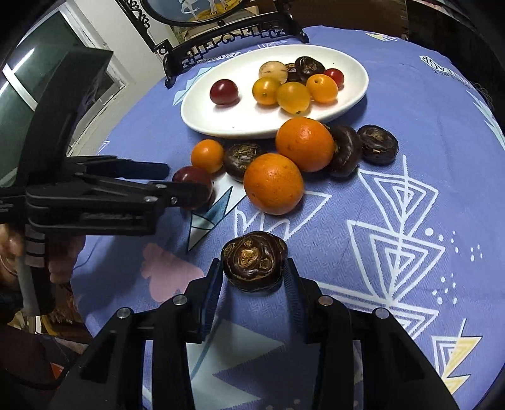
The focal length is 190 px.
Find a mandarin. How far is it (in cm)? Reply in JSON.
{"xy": [272, 178], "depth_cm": 12.5}
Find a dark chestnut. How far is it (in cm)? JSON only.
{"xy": [253, 258], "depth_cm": 11.3}
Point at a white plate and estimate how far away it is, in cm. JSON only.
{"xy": [242, 120], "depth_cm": 21.1}
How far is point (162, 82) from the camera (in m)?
0.452
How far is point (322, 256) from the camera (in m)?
0.129
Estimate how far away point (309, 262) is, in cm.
12.9
